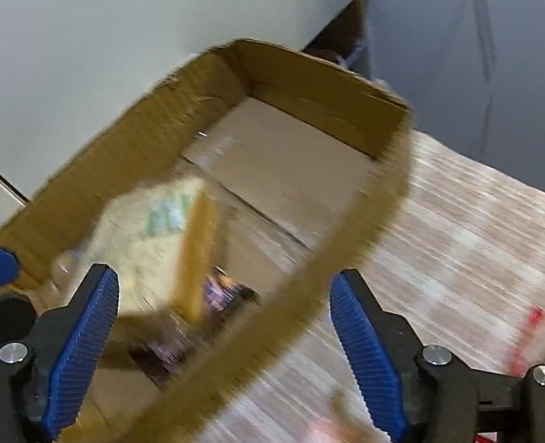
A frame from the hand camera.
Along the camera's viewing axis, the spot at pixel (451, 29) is 57 cm out.
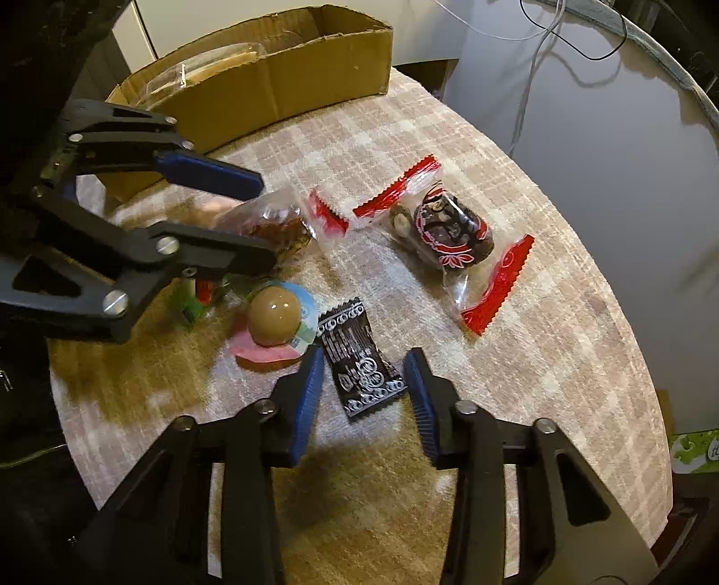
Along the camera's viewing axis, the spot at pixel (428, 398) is 8 cm out.
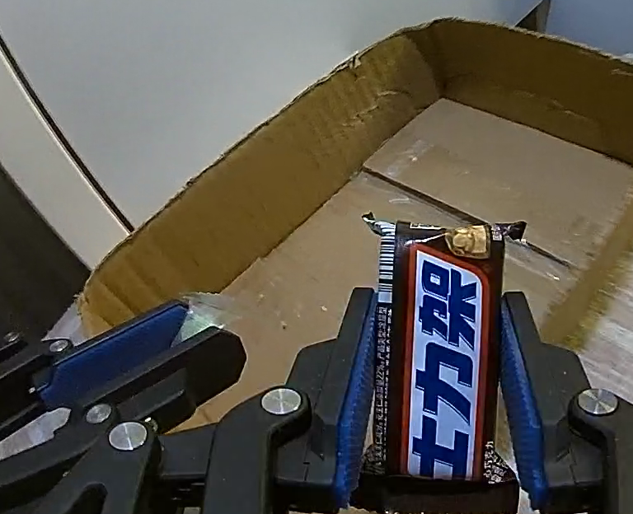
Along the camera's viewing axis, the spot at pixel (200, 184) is 25 cm out.
